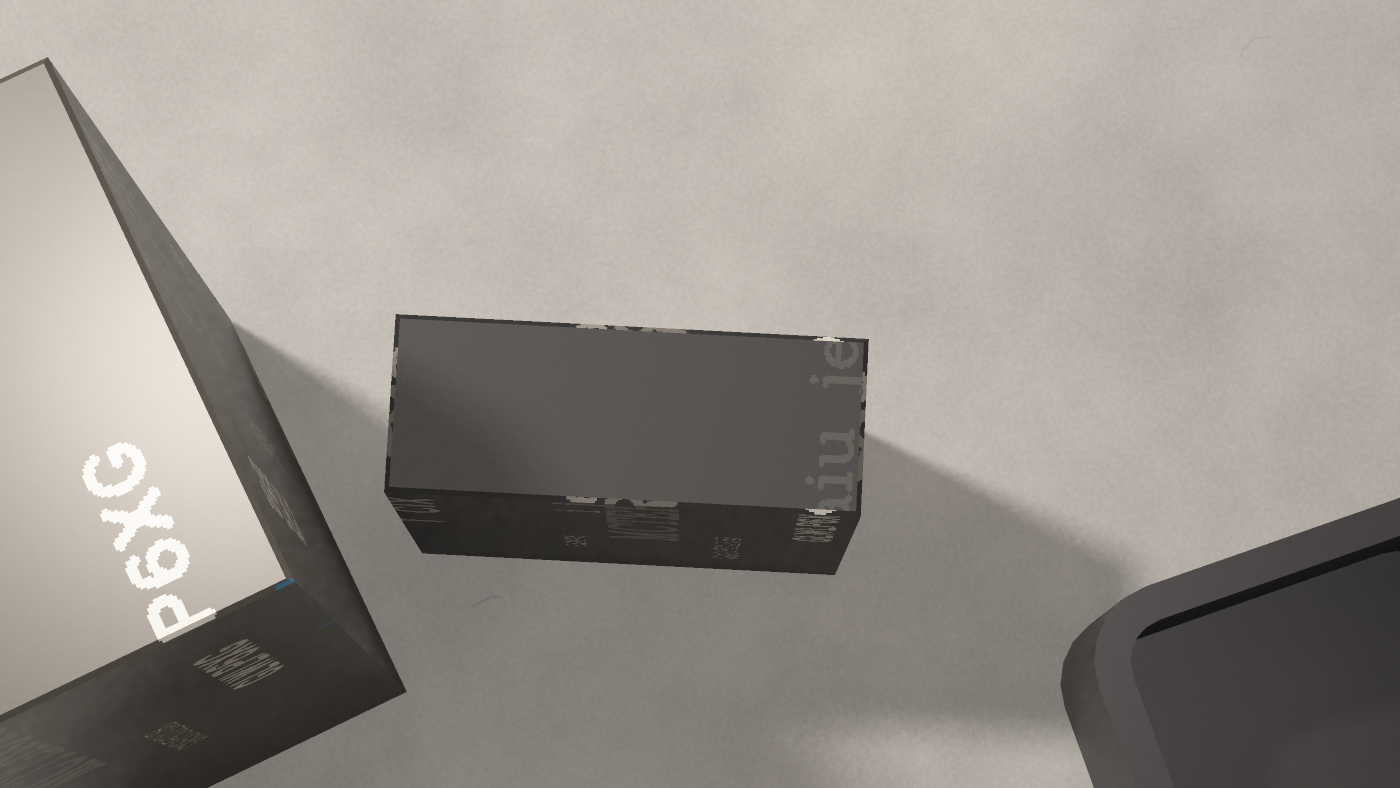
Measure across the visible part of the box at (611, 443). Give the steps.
True size ≈ 7.5 cm
Edges: (388, 432), (862, 457)
Size in the image = √((862 − 388)² + (457 − 432)²) = 475 px
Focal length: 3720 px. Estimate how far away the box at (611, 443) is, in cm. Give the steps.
Distance = focal length × true size ÷ size in the image = 3720 × 7.5 ÷ 475 = 58.7 cm
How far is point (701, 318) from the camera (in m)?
0.682
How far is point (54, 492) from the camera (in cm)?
47.1
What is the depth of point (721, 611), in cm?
67.4
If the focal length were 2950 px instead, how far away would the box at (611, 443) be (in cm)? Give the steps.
Distance = focal length × true size ÷ size in the image = 2950 × 7.5 ÷ 475 = 46.6 cm
